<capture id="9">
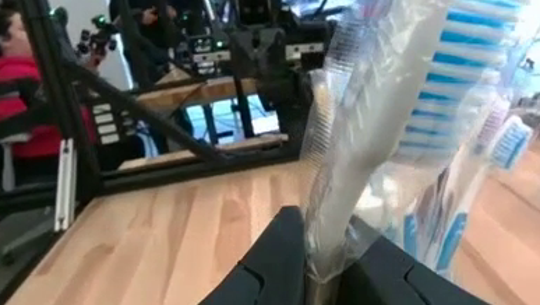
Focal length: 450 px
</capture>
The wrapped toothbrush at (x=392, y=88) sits 7 centimetres from the camera.
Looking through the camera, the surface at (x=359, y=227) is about 8 centimetres away.
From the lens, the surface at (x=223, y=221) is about 59 centimetres away.
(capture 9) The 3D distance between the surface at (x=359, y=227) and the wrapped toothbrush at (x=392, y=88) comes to 3 centimetres.
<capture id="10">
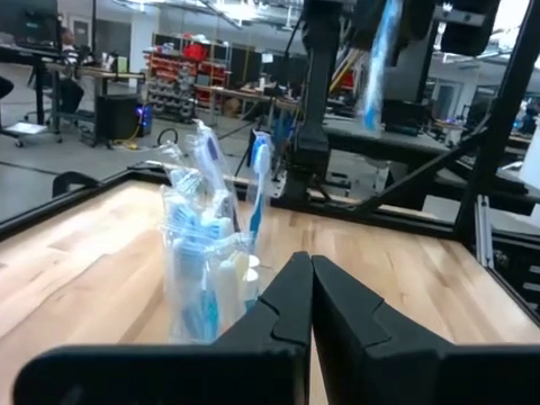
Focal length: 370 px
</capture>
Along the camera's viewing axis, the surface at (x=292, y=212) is 63 centimetres out.
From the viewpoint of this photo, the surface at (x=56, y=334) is 32 centimetres away.
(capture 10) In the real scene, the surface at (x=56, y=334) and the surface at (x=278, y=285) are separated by 32 centimetres, point to point.
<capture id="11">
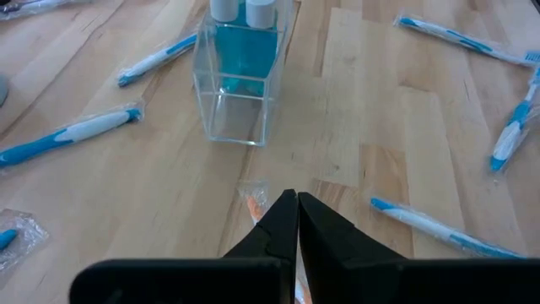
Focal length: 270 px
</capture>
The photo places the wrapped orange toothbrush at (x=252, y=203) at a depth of 22 centimetres.
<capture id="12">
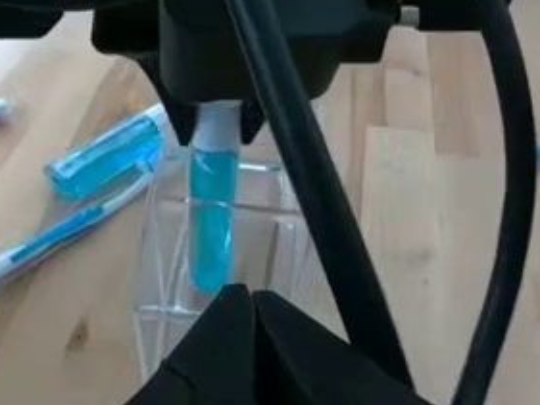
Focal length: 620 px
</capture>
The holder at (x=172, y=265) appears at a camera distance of 32 centimetres.
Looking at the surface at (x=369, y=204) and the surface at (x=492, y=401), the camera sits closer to the surface at (x=492, y=401).
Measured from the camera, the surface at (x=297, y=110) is 10 centimetres away.
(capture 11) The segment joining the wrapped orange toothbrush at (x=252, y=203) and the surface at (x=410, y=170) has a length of 14 centimetres.
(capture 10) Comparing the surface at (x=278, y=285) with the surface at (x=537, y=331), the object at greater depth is the surface at (x=537, y=331).
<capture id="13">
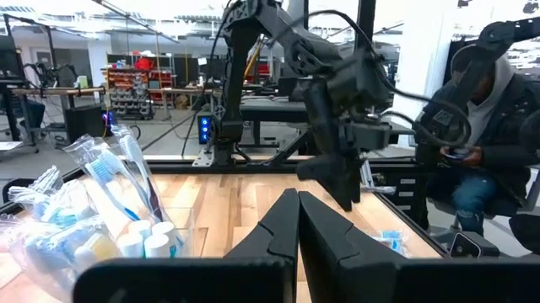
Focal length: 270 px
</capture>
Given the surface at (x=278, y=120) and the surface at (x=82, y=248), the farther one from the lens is the surface at (x=278, y=120).
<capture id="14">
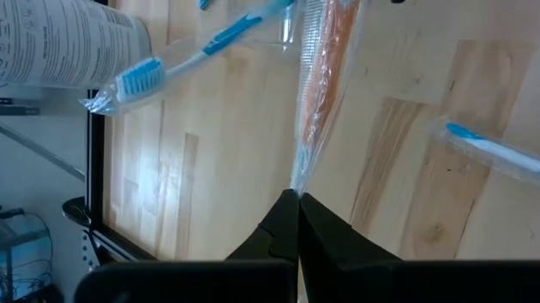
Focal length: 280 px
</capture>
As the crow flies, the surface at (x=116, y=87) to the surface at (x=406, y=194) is 22 centimetres.
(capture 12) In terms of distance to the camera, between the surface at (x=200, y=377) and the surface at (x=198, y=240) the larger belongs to the surface at (x=198, y=240).
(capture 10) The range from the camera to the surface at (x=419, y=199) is 75 centimetres.
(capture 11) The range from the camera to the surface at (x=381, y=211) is 22 centimetres.
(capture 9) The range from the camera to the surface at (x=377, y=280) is 7 centimetres.
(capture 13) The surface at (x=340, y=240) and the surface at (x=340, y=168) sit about 32 centimetres from each other.
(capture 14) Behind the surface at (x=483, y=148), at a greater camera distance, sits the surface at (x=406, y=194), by 4 centimetres.
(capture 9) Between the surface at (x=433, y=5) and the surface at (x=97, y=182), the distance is 77 centimetres.
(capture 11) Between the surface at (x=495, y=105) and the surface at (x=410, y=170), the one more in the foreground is the surface at (x=410, y=170).
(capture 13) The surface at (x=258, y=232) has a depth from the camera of 7 centimetres.
